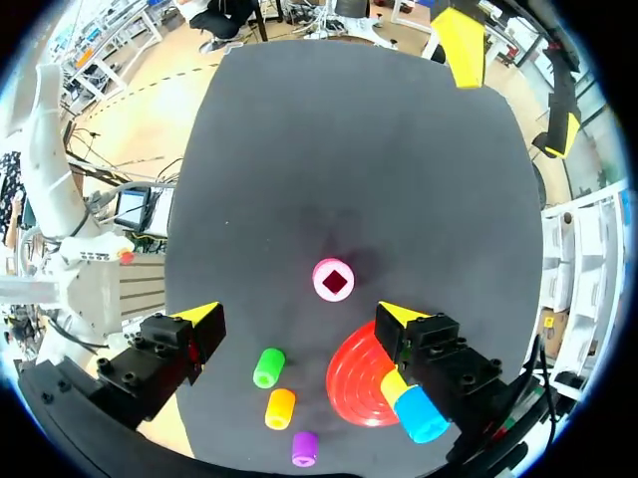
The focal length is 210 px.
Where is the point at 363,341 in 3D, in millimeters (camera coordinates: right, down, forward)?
(60, 116, 198)

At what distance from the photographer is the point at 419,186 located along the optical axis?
0.237 m

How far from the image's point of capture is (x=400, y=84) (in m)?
0.260

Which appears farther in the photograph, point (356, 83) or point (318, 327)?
point (356, 83)

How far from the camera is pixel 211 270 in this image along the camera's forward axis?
9.31 inches

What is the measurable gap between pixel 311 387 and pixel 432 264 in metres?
0.213

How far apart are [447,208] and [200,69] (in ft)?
6.583

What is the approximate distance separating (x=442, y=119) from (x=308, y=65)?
237 mm

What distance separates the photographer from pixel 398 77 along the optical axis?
0.263 metres

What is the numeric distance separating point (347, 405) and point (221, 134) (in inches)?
15.44

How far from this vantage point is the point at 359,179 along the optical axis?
24.2cm

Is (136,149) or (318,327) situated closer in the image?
(318,327)

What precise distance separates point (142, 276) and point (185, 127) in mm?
1193

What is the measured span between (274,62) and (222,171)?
0.748 feet

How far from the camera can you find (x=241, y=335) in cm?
22.4

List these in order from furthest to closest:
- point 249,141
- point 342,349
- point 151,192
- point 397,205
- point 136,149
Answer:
point 136,149 > point 151,192 > point 249,141 > point 397,205 > point 342,349

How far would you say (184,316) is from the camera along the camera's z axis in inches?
3.30

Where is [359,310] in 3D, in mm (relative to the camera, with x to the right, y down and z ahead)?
(59, 88, 222)

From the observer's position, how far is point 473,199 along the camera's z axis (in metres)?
0.230

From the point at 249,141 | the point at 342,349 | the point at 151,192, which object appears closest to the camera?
the point at 342,349

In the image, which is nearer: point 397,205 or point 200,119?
point 397,205

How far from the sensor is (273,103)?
264mm

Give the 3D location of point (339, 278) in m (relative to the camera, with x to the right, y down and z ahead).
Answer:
(0.028, 0.040, 0.180)
